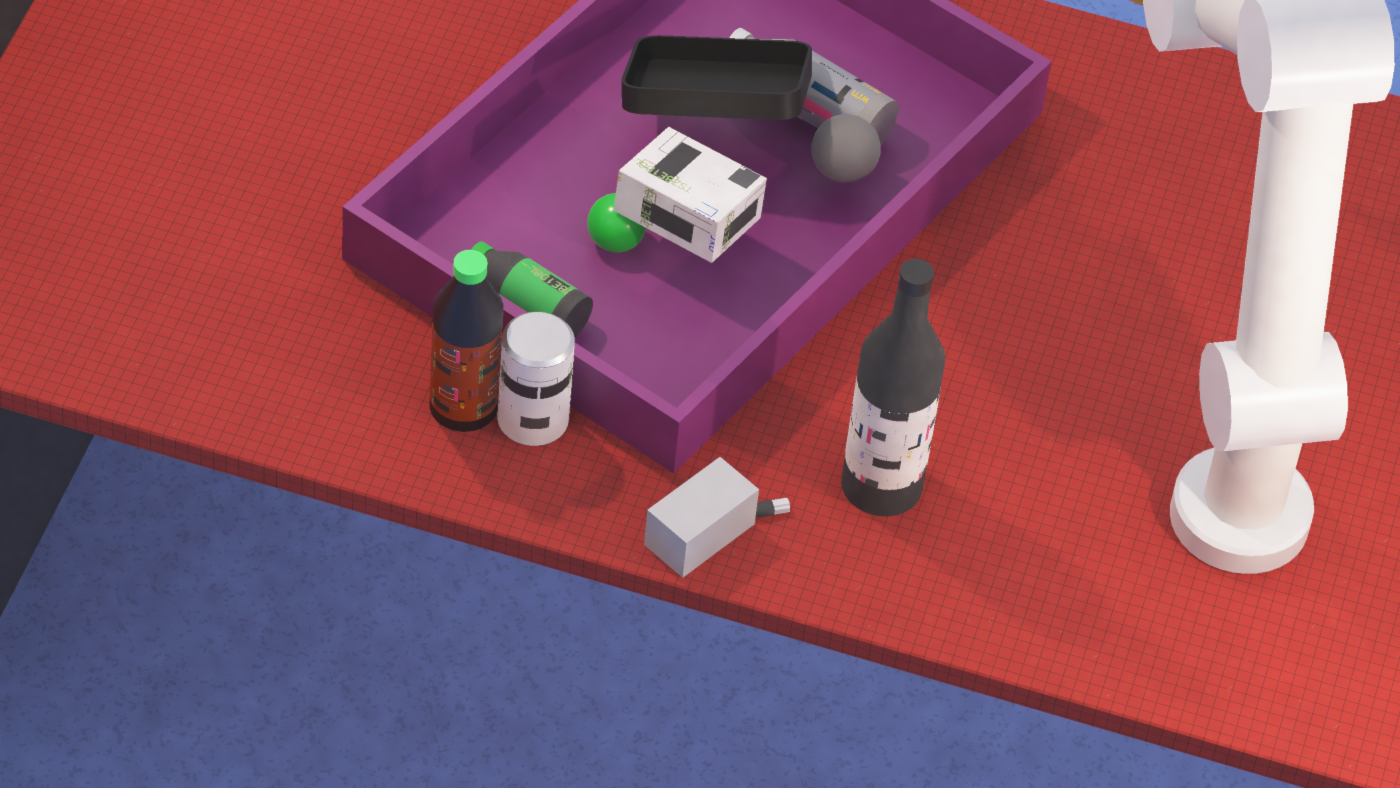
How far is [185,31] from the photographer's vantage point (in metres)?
4.520

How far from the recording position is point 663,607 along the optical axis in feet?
16.759

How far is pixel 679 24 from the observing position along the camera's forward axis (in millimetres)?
4570

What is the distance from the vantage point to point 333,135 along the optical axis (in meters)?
4.446

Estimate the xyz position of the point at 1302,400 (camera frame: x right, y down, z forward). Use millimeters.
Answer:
(532, 6, 4032)

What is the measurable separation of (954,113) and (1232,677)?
71.1cm

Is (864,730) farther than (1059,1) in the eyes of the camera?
No

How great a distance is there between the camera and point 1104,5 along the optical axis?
575.6cm

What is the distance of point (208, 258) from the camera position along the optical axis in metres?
4.335

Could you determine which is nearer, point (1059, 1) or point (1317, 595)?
point (1317, 595)

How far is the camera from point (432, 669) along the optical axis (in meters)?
5.032

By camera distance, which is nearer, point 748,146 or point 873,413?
point 873,413

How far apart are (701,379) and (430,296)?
26.6 cm

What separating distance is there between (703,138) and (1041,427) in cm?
46.8

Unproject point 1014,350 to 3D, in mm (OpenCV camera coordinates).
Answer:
(299, -41, 4334)

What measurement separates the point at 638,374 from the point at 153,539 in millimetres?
1023

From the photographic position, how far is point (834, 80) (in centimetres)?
444.9

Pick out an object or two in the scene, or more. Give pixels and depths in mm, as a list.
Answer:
- ball (846,148): 4372 mm
- plug (772,507): 4179 mm
